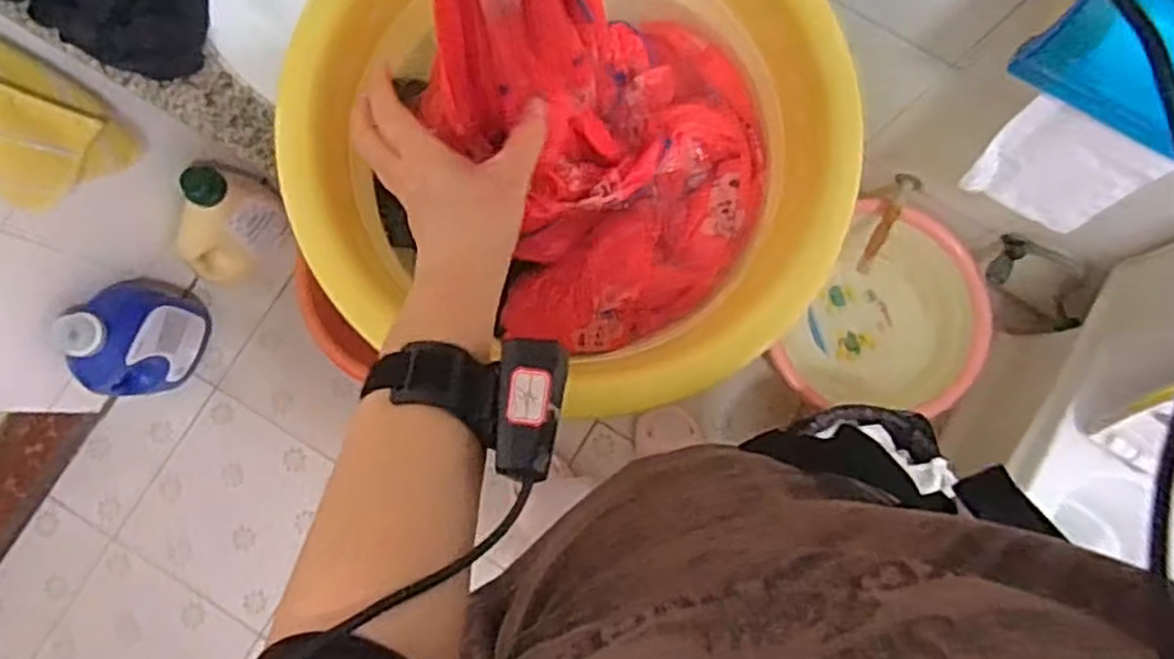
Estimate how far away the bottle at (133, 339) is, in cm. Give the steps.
Opposite edges: (55, 336), (210, 336)
True size ≈ 24.8 cm
Size in the image = 210 − 55 = 155 px
Focal length ≈ 790 px
Depth = focal length × true size / size in the image = 790 × 24.8 / 155 = 126.4 cm
